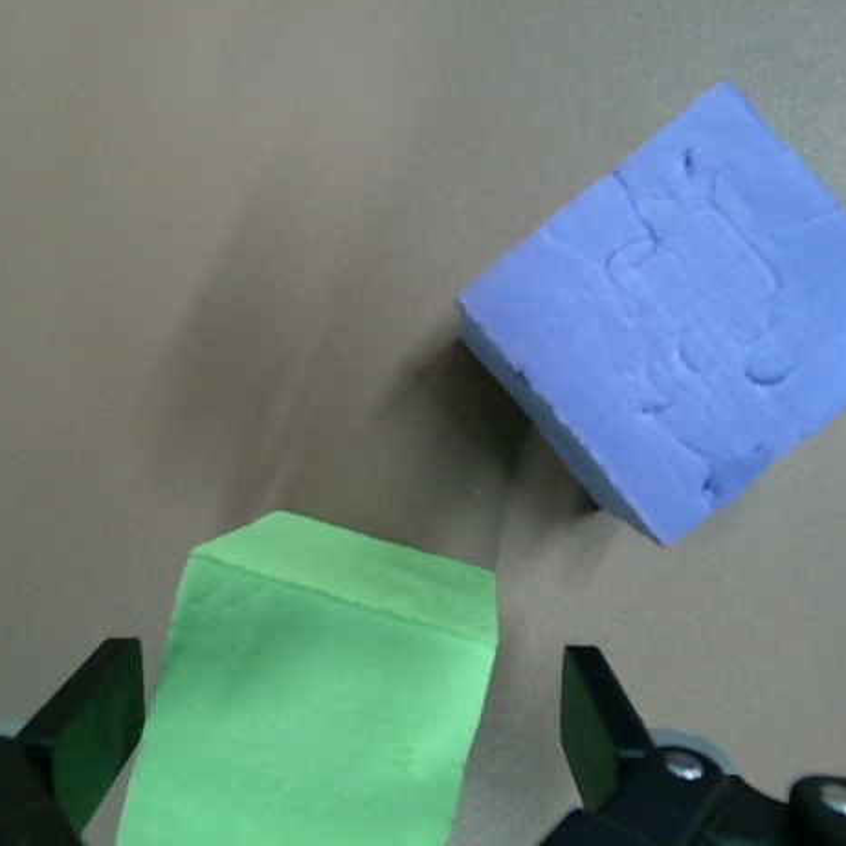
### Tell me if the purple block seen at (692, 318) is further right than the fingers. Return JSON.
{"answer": true}

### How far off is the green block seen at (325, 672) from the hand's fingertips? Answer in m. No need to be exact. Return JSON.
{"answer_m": 0.04}

